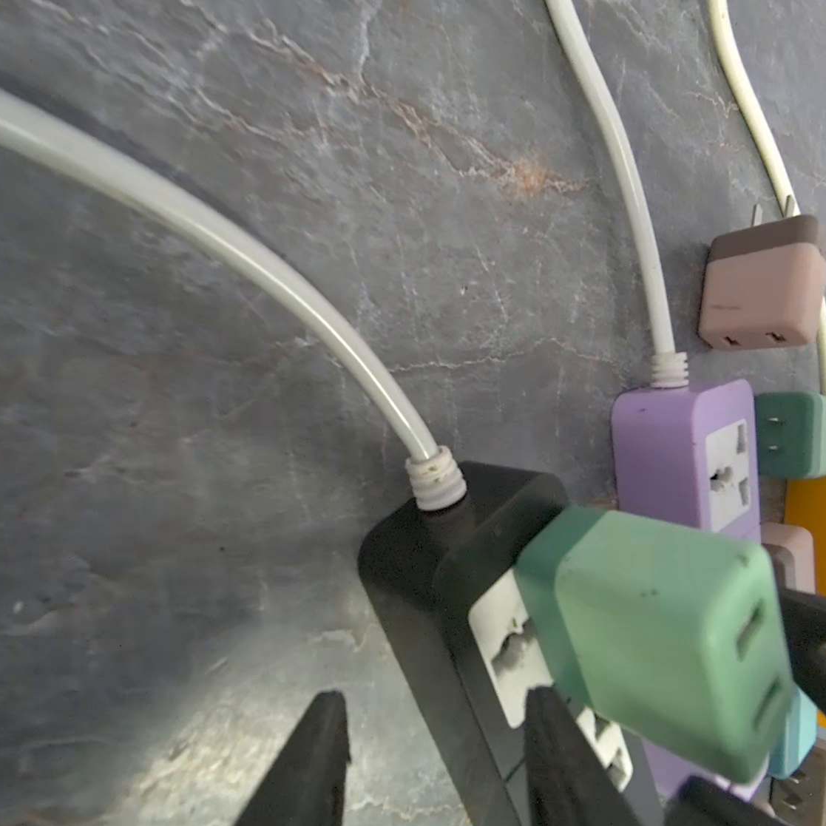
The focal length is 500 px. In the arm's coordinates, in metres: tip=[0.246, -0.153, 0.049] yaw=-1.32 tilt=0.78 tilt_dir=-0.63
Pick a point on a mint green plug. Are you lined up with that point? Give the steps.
Mint green plug: pixel (651, 599)
Spot straight below the gripper: (327, 653)
Gap right in the image ≈ 0.029 m
Gap up in the image ≈ 0.025 m
Image right, in the arm's axes = (cos(yaw), sin(yaw)) = (cos(-1.32), sin(-1.32)) = (0.248, -0.969)
Image up, in the arm's axes = (-sin(yaw), cos(yaw)) = (0.969, 0.248)
Move = gap right × image right + gap up × image up = 0.029 × (0.248, -0.969) + 0.025 × (0.969, 0.248) = (0.031, -0.022) m
New position = tip + move = (0.246, -0.153) + (0.031, -0.022) = (0.277, -0.175) m
Distance to move = √(0.031² + (-0.022)²) = 0.038 m
Lined up (within 0.02 m)? 0.038 ≥ 0.02, so no
